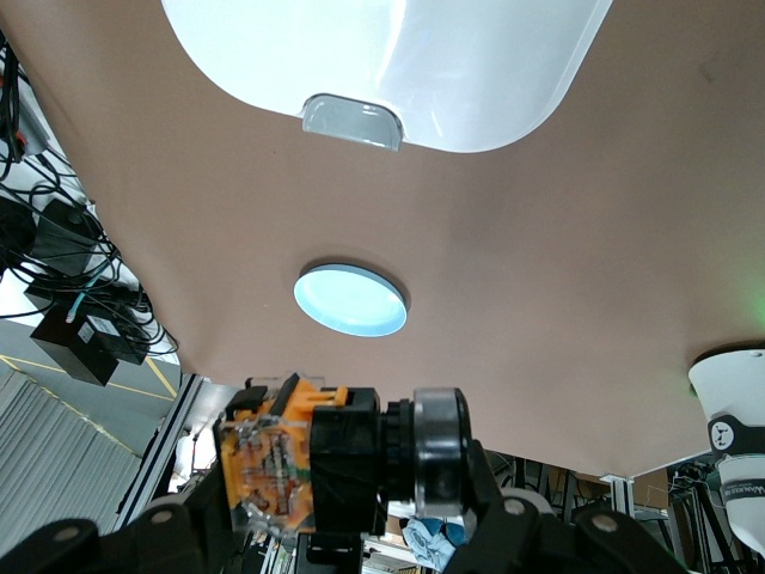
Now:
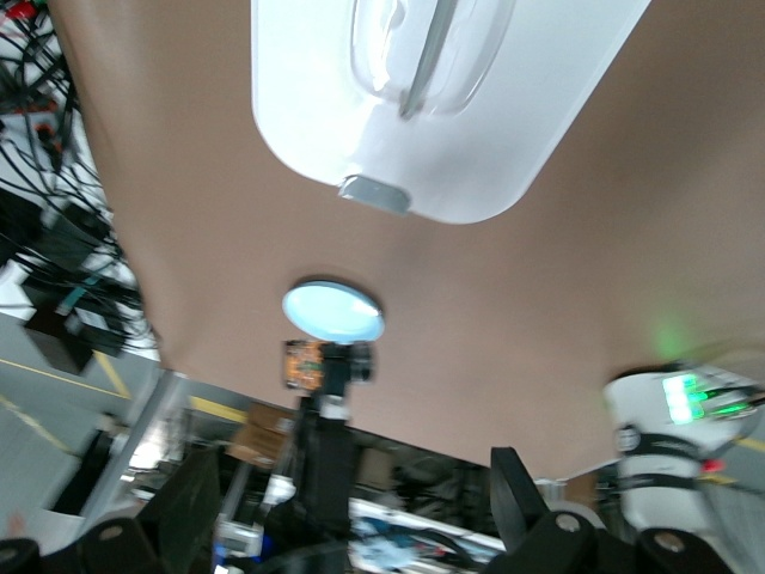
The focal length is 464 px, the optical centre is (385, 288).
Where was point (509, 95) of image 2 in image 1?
out of view
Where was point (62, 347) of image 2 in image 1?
[76, 357]
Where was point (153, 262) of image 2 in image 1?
[150, 258]
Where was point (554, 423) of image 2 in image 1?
[620, 414]
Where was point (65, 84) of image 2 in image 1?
[3, 51]
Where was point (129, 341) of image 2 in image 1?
[146, 346]
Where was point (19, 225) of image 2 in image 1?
[6, 229]
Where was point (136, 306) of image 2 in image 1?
[145, 309]
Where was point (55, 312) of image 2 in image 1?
[65, 321]
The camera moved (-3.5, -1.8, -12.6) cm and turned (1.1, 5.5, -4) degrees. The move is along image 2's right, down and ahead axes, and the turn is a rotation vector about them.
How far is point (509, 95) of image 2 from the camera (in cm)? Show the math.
Same point in image 1: out of view, so can't triangulate
Depth by eye ≈ 33.1 cm
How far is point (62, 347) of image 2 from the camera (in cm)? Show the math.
Same point in image 1: (76, 357)
Lens distortion: small
With the camera's turn undone = (76, 357) rotated by (-1.1, -5.5, 4) degrees = (1, 347)
Parallax in x = 1 - 62 = -61 px
Pixels from centre = 1 - 385 = -384 px
Depth = (focal length · move right - pixels from centre · move ahead) / parallax = (464 · (-3.5) - (-384) · (-12.6)) / (-61) = (-1624 - 4838.4) / (-61) = -6462.4 / (-61) = 105.9 cm
